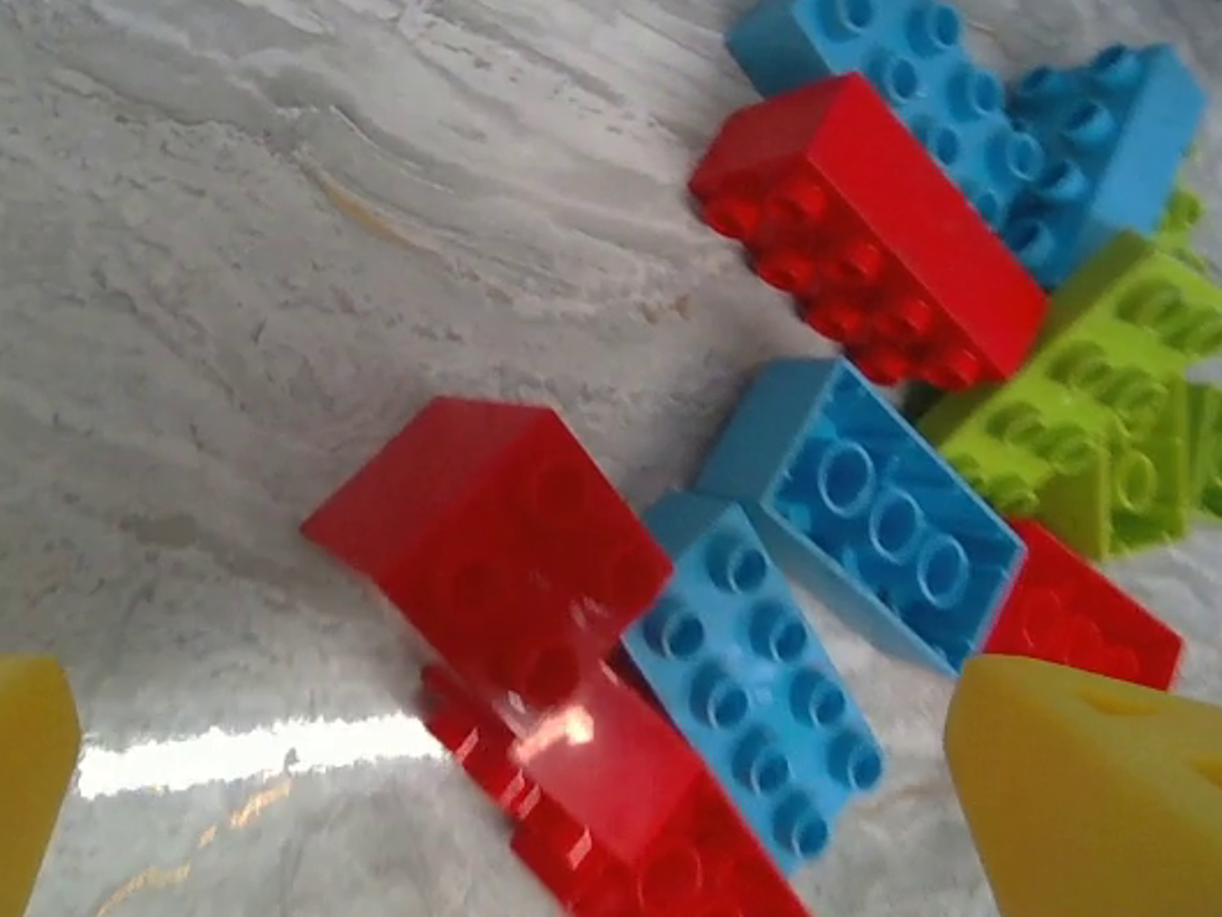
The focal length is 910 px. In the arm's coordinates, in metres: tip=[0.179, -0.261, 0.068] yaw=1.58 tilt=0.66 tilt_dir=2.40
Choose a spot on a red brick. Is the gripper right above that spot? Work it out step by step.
Red brick: at (488, 530)
Where the gripper would land: (433, 655)
Gap right in the image ≈ 0.007 m
Gap up in the image ≈ 0.014 m
Image right, in the arm's axes = (cos(yaw), sin(yaw)) = (cos(1.58), sin(1.58)) = (-0.009, 1.000)
Image up, in the arm's axes = (-sin(yaw), cos(yaw)) = (-1.000, -0.009)
Move = gap right * image right + gap up * image up = 0.007 * (-0.009, 1.000) + 0.014 * (-1.000, -0.009) = (-0.014, 0.007) m
New position = tip + move = (0.179, -0.261) + (-0.014, 0.007) = (0.165, -0.254) m
Length of the move = sqrt((-0.014)^2 + 0.007^2) = 0.016 m
Lined up (within 0.02 m)? 0.016 < 0.02, so yes
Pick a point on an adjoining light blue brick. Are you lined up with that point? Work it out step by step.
Adjoining light blue brick: at (754, 698)
Where the gripper would land: (433, 655)
Gap right in the image ≈ 0.066 m
Gap up in the image ≈ -0.022 m
Image right, in the arm's axes = (cos(yaw), sin(yaw)) = (cos(1.58), sin(1.58)) = (-0.009, 1.000)
Image up, in the arm's axes = (-sin(yaw), cos(yaw)) = (-1.000, -0.009)
Move = gap right * image right + gap up * image up = 0.066 * (-0.009, 1.000) + (-0.022) * (-1.000, -0.009) = (0.021, 0.066) m
New position = tip + move = (0.179, -0.261) + (0.021, 0.066) = (0.200, -0.195) m
Length of the move = sqrt(0.021^2 + 0.066^2) = 0.069 m
Lined up (within 0.02 m)? 0.069 >= 0.02, so no
